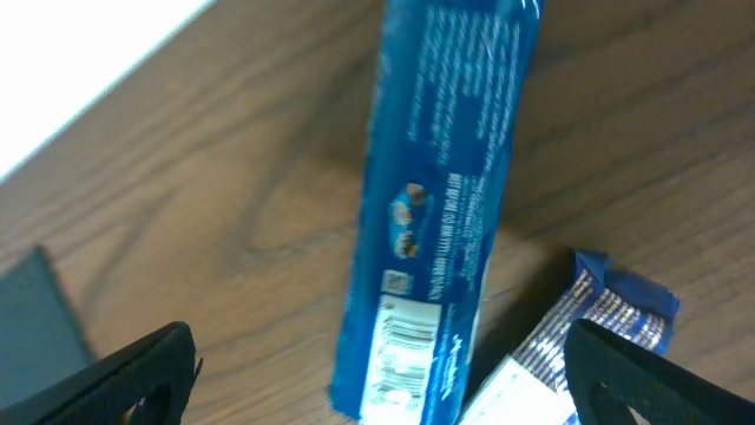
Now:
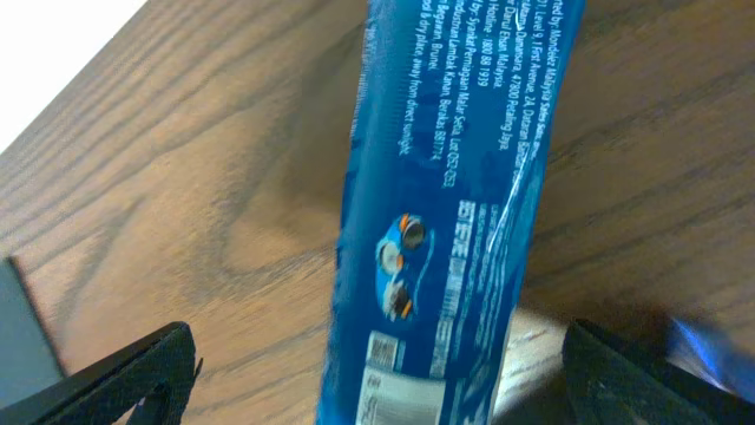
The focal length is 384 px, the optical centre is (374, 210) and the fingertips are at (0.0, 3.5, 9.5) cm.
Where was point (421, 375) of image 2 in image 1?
[424, 300]
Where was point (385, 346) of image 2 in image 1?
[397, 280]
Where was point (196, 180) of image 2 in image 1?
[228, 172]
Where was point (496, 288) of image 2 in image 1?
[476, 235]
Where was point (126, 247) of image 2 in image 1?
[156, 233]
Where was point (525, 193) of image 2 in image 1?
[496, 168]
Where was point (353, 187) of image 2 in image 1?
[373, 166]
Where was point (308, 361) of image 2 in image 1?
[323, 324]
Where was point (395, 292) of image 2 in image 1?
[404, 238]
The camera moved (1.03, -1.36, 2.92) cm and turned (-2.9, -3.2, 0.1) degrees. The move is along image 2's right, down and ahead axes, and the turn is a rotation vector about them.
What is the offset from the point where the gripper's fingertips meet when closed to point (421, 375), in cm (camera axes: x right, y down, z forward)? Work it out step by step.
Match in image 1: (424, 300)
Lens distortion: small
With the camera's turn undone = (424, 300) rotated by (2.9, 3.2, -0.1) degrees = (445, 280)
Shift in y = 280 − 375 = -95 px
Pixels from centre = 280 − 210 = 70 px
Depth = (focal length × move down − pixels from centre × move ahead) ÷ shift = (384 × (-1.36) − 70 × 2.92) ÷ (-95) = (-522.24 − 204.4) ÷ (-95) = -726.64 ÷ (-95) = 7.6 cm
Right of the camera = (x − centre x) × depth ÷ focal length = (421 − 374) × 7.6 ÷ 384 = 0.9 cm
Down from the camera = (y − centre y) × depth ÷ focal length = (375 − 210) × 7.6 ÷ 384 = 3.3 cm
From the fingertips = (right, down, depth) − fingertips = (0.9, 3.3, 7.6) − (0.0, 3.5, 9.5) = (0.9, -0.2, -1.9) cm
Between the fingers? yes
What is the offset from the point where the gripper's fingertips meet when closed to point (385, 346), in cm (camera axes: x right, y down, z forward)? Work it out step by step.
Match in image 1: (397, 280)
Lens distortion: small
With the camera's turn undone = (397, 280) rotated by (2.9, 3.2, -0.1) degrees = (418, 260)
Shift in y = 260 − 346 = -86 px
Pixels from centre = 260 − 210 = 50 px
Depth = (focal length × move down − pixels from centre × move ahead) ÷ shift = (384 × (-1.36) − 50 × 2.92) ÷ (-86) = (-522.24 − 146) ÷ (-86) = -668.24 ÷ (-86) = 7.8 cm
Right of the camera = (x − centre x) × depth ÷ focal length = (385 − 374) × 7.8 ÷ 384 = 0.2 cm
Down from the camera = (y − centre y) × depth ÷ focal length = (346 − 210) × 7.8 ÷ 384 = 2.8 cm
From the fingertips = (right, down, depth) − fingertips = (0.2, 2.8, 7.8) − (0.0, 3.5, 9.5) = (0.2, -0.7, -1.7) cm
Between the fingers? maybe
